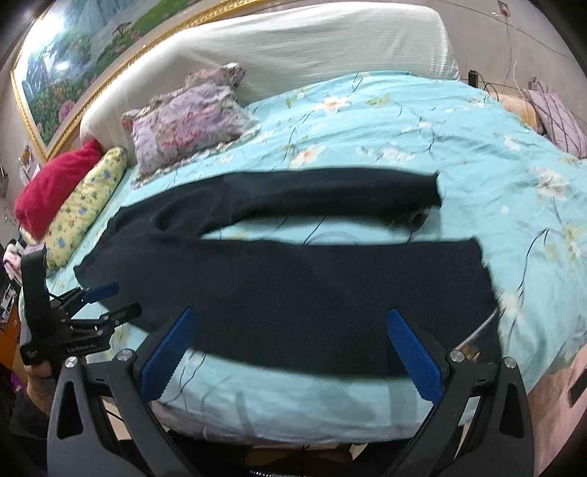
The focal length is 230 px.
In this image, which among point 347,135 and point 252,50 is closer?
point 347,135

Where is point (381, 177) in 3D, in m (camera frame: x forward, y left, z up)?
(0.200, -0.087, 0.061)

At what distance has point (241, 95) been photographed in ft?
1.875

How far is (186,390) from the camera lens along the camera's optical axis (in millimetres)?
169

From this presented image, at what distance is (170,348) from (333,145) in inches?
14.68

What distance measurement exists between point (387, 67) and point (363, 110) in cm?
29.5

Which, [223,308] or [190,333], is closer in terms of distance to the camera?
[190,333]

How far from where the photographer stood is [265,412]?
0.138 m

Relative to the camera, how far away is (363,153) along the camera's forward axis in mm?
319

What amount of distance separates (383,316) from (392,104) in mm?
495

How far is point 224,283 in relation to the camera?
220mm

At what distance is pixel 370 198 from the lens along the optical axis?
20.5 centimetres

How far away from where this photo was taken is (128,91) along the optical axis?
0.481 m

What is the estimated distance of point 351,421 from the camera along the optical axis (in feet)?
0.378

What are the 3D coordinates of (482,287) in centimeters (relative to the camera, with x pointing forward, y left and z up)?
(12.1, -14.3, -3.5)

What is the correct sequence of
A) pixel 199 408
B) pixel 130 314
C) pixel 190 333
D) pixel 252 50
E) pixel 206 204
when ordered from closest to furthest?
pixel 190 333
pixel 199 408
pixel 130 314
pixel 206 204
pixel 252 50

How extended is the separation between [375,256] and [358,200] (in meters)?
0.065

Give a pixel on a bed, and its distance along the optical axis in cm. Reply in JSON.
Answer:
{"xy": [367, 121], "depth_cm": 38.5}
